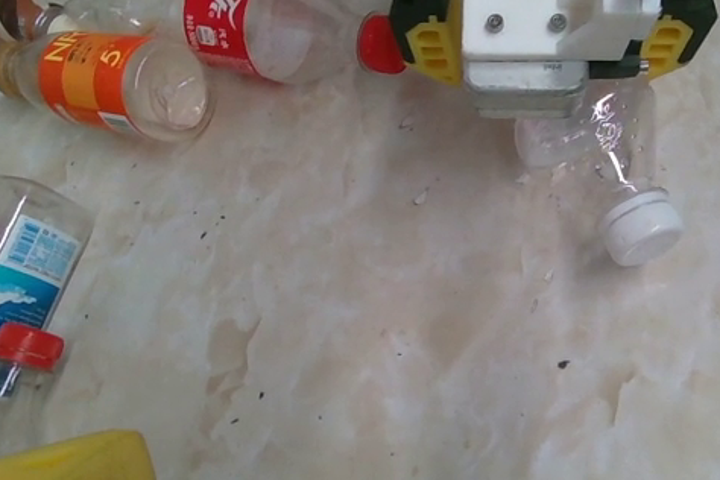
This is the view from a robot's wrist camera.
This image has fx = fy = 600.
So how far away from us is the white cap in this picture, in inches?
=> From the lens, the white cap is about 9.4 inches away.
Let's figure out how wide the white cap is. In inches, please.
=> The white cap measures 1.2 inches across.
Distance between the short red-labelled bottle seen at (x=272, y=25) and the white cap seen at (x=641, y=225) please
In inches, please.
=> A straight line from the short red-labelled bottle to the white cap would be 9.2 inches long.
